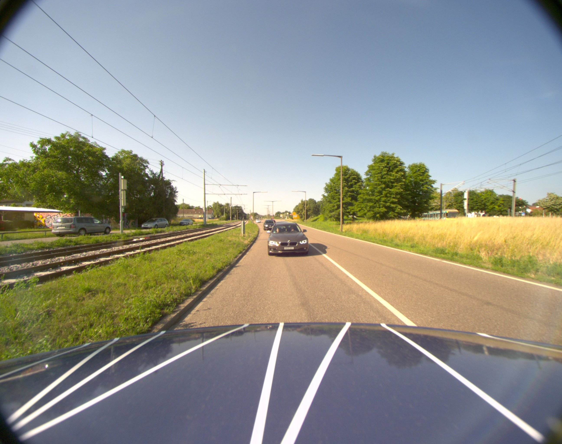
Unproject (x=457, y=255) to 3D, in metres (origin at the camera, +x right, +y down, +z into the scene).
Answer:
(6.26, 1.12, 7.05)

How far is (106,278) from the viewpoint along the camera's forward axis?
4.44 m

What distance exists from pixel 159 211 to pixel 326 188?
97.6 ft

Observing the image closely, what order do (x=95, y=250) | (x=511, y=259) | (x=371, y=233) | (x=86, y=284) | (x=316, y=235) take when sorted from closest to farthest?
(x=86, y=284)
(x=511, y=259)
(x=95, y=250)
(x=371, y=233)
(x=316, y=235)

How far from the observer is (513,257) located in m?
6.48

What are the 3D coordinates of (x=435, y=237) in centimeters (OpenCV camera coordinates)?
(829, 74, 1063)

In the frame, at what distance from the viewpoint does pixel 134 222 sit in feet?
104

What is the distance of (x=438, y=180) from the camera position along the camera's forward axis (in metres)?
29.6

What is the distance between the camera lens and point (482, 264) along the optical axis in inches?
265

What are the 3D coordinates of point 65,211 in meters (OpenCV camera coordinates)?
(-32.37, -1.93, 29.43)

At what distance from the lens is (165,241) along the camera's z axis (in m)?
13.5

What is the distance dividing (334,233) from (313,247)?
10.6 meters

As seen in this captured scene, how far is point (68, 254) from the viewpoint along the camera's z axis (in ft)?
30.6

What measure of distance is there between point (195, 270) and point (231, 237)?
832 centimetres

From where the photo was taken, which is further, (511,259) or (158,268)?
(511,259)

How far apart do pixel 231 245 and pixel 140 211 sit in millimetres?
31596

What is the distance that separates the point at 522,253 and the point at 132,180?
38.5 metres

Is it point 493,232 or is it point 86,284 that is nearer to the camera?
point 86,284

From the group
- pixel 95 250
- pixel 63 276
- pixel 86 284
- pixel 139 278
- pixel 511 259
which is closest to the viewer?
pixel 86 284

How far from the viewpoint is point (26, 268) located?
6322 millimetres

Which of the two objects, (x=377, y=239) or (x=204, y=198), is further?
(x=204, y=198)

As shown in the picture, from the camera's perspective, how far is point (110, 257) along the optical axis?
8032 millimetres

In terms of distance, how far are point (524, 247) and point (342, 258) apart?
587cm
